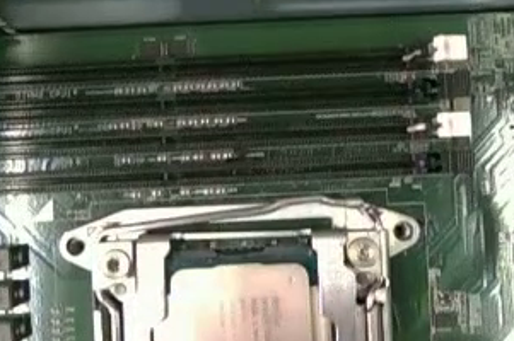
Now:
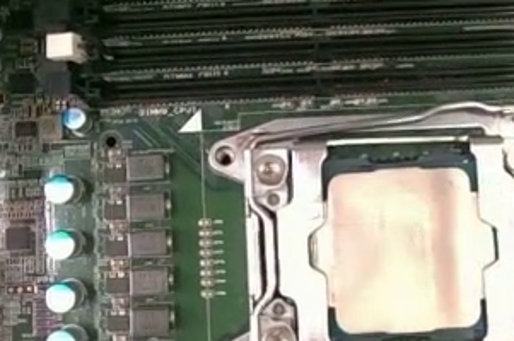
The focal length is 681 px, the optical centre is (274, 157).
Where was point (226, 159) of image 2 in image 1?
[77, 248]
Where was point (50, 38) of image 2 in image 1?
out of view
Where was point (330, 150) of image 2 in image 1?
[174, 244]
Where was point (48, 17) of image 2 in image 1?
out of view
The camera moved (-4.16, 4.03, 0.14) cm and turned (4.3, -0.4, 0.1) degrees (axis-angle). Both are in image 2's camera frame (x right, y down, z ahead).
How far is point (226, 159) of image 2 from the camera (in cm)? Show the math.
In image 1: (77, 248)
Lens distortion: small
Corrected for the turn = (77, 248) rotated by (-4.3, 0.4, -0.1) degrees = (80, 301)
Shift in x = 80 - 226 = -146 px
Pixels from centre = 80 - 274 = -194 px
Depth = (focal length · move right - pixels from centre · move ahead) / shift = (681 · (-4.16) - (-194) · 0.14) / (-146) = (-2832.96 - (-27.16)) / (-146) = -2805.8 / (-146) = 19.2 cm
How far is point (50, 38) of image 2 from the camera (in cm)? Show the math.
In image 1: out of view, so can't triangulate
Depth ≈ 17.6 cm
